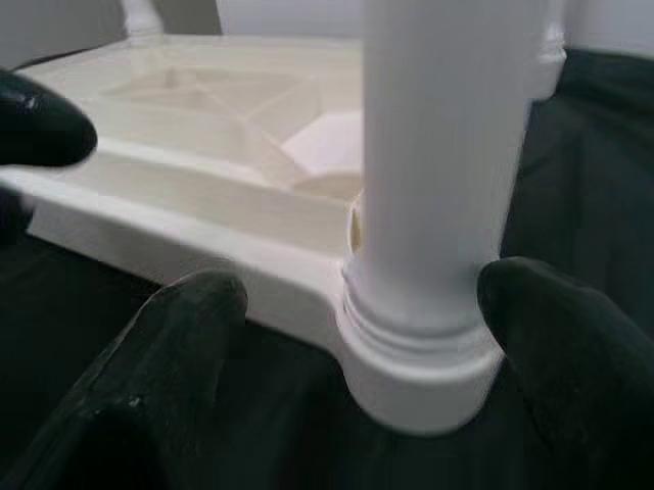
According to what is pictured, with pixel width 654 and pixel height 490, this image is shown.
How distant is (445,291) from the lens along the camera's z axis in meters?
0.106

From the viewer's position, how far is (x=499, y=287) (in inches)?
3.57

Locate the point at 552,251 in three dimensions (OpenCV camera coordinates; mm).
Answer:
(113, 6, 208)

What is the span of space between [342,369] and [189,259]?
73mm

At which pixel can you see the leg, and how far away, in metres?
(438, 183), 0.089 metres

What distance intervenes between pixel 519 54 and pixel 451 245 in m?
0.042

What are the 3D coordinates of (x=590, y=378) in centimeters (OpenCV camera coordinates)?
(4.0, 2.1, 6.3)

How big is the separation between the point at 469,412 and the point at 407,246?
61 mm

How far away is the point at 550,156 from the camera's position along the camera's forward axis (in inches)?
11.91

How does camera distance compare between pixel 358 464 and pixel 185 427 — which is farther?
pixel 358 464

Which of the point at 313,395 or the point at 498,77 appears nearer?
the point at 498,77

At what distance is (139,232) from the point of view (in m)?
0.172

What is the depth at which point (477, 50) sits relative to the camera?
0.249 ft

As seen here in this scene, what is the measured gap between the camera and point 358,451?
5.03 inches

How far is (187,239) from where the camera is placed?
0.523 feet

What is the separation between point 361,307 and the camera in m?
0.114

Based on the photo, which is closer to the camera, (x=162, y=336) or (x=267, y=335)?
(x=162, y=336)

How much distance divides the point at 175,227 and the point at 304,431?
9.1 centimetres
